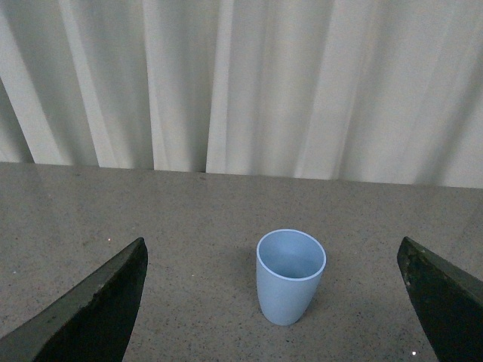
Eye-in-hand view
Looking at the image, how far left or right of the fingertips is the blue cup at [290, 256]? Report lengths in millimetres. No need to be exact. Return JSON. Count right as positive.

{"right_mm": 57}

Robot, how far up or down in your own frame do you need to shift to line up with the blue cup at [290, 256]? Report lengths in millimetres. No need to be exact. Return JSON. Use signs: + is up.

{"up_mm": -209}

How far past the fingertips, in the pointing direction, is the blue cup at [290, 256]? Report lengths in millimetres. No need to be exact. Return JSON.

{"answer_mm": 218}

